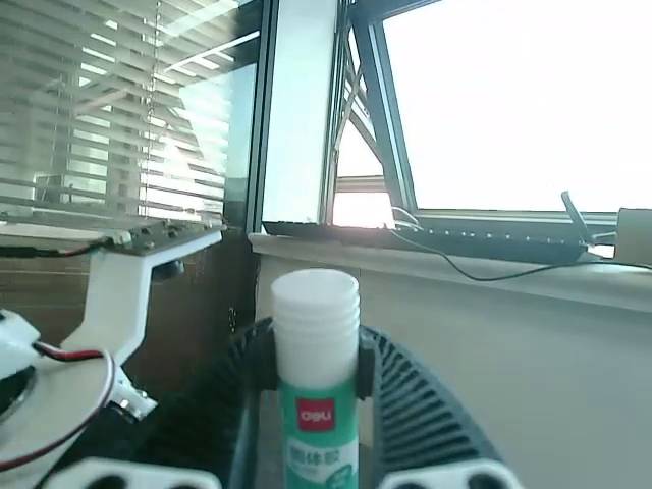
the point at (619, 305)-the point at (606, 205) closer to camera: point at (619, 305)
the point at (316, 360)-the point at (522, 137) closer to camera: point at (316, 360)
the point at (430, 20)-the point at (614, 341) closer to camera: point at (614, 341)
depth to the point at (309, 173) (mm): 791
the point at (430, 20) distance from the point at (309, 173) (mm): 316
